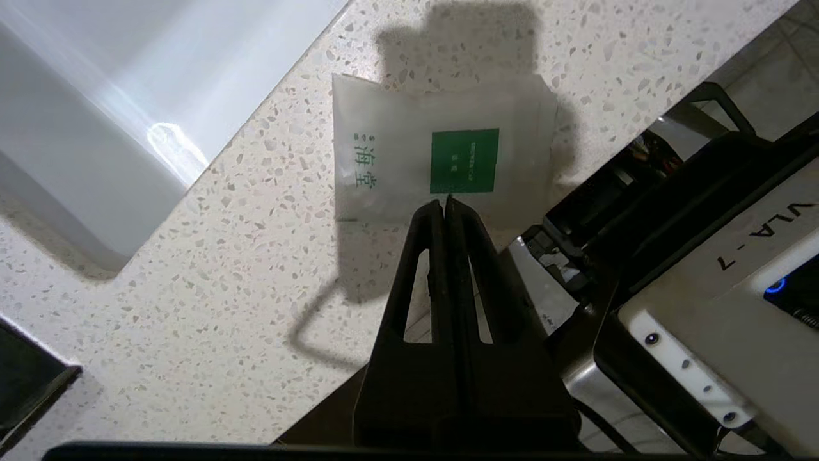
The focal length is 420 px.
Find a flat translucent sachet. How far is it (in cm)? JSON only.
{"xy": [441, 147], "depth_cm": 17.2}
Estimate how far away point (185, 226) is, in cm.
21.0
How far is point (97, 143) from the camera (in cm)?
28.9
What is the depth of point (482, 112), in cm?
16.9
